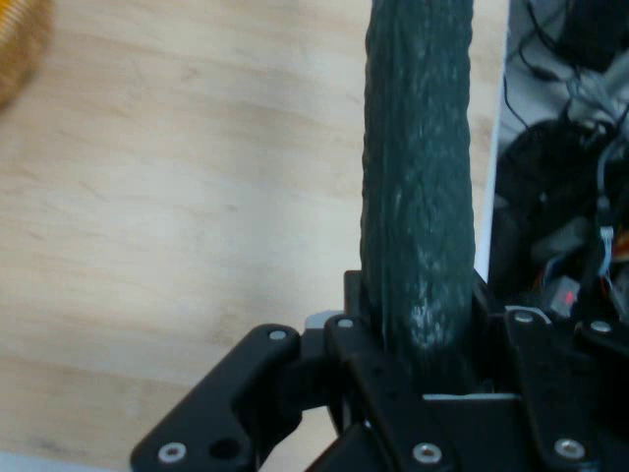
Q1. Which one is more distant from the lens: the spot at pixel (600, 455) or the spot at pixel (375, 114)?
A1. It would be the spot at pixel (375, 114).

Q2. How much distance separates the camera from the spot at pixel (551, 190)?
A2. Around 78.7cm.

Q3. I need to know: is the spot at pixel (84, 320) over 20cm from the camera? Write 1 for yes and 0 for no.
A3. 1

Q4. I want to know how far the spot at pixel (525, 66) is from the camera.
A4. The camera is 102.7cm from the spot at pixel (525, 66).

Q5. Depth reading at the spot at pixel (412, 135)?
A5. The camera is 16.4cm from the spot at pixel (412, 135).

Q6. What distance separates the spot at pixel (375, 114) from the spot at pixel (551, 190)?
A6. Just about 68.1cm.

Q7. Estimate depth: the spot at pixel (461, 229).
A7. 16.3cm or so.

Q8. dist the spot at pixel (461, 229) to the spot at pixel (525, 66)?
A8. My estimate is 96.5cm.

